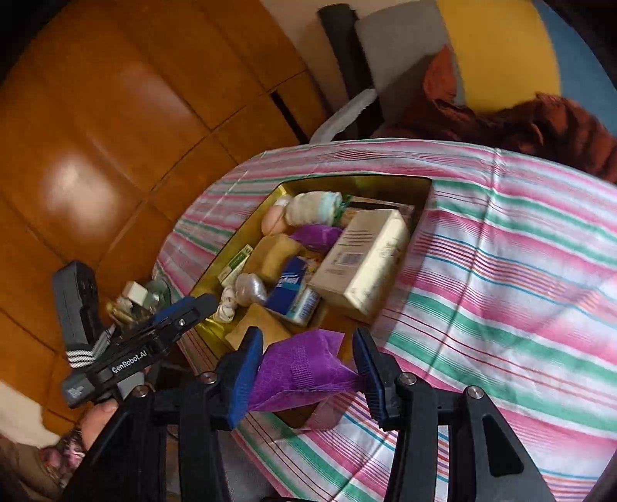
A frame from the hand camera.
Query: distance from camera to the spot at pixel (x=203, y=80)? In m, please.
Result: 0.695 m
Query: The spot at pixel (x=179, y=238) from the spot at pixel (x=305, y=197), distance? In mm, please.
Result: 547 mm
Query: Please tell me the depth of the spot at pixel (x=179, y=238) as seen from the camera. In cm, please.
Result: 68.2 cm
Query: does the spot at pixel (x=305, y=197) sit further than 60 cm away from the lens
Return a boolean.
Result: false
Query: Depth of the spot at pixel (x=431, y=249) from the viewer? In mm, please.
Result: 232 mm
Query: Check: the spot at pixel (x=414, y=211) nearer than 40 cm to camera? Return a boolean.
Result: true
